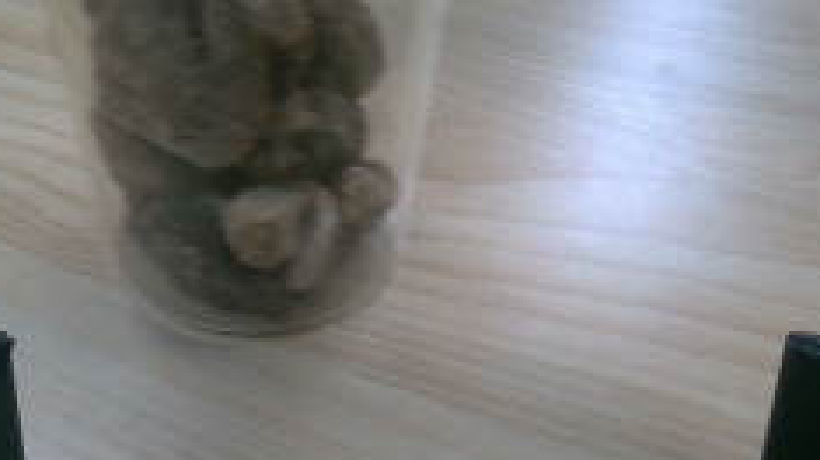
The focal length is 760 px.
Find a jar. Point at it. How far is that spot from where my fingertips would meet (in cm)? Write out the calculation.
Where the fingertips would meet: at (386, 350), depth: about 11.2 cm
Jar: at (249, 1), depth: about 10.4 cm
Forward = object depth - fingertip depth = 10.4 - 11.2 = -0.8 cm
Right of the fingertips: about -1.9 cm
Down from the fingertips: about -4.8 cm
Distance = sqrt(forward^2 + right^2 + down^2) = sqrt((-0.8)^2 + (-1.9)^2 + (-4.8)^2) = 5.2 cm
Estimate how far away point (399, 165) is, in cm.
14.0
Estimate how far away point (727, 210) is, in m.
0.18
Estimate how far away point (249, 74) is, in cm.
11.0
